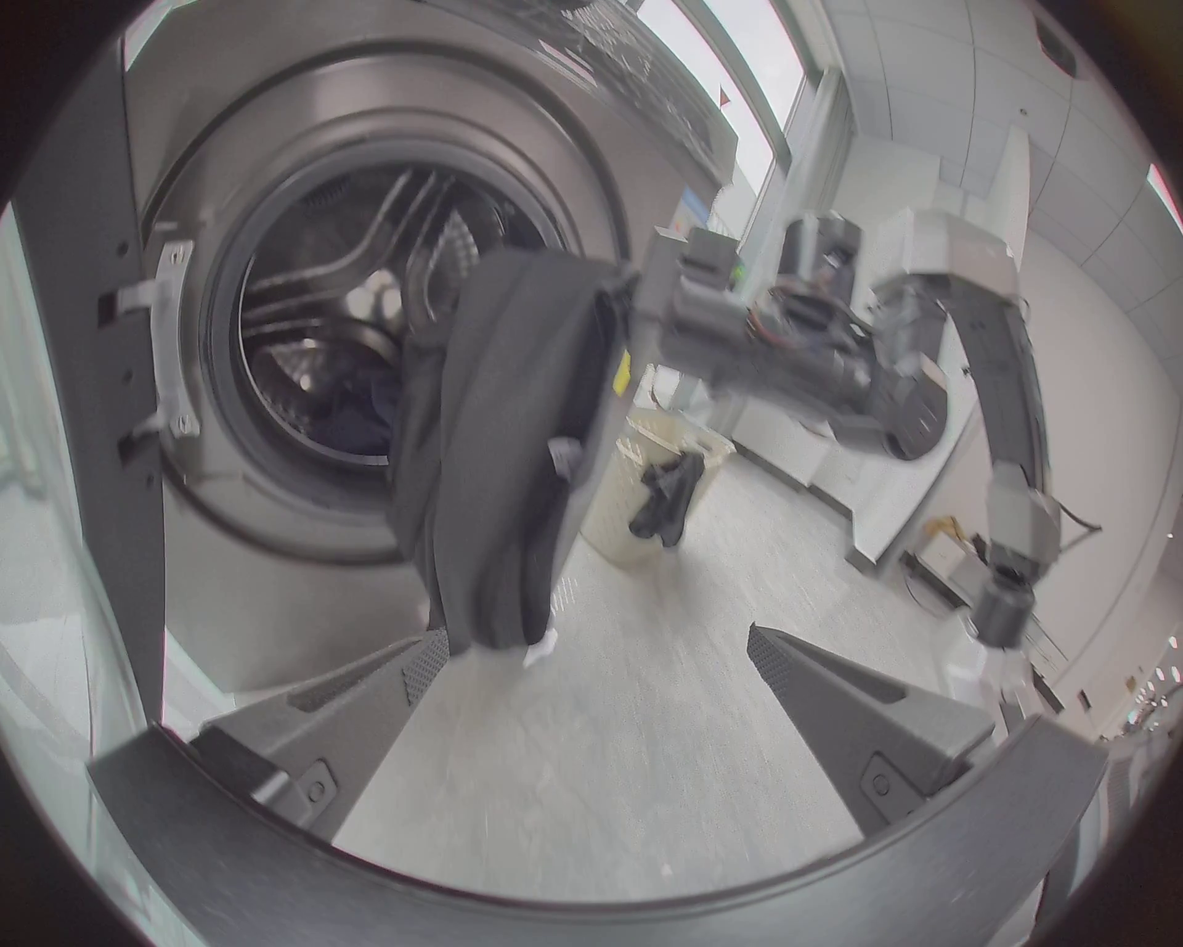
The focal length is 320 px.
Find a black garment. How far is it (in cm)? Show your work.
Pixel: (671, 481)
Endpoints: (651, 536), (678, 456)
Size in pixels = √((678 - 651)² + (536 - 456)²) = 84 px
True size ≈ 17.0 cm
Depth = focal length · true size / size in pixels = 320 · 17.0 / 84 = 64.8 cm
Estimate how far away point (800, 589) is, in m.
1.008
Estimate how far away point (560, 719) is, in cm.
42.5
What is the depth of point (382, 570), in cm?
31.5
